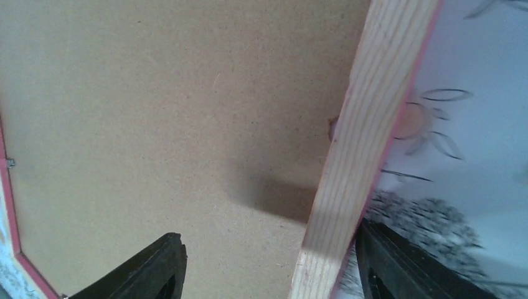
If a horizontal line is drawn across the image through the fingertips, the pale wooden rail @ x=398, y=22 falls above it.
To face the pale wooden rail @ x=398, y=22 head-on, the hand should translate 3.4 cm to the right and 7.2 cm up.
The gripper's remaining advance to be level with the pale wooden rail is 0.9 cm.
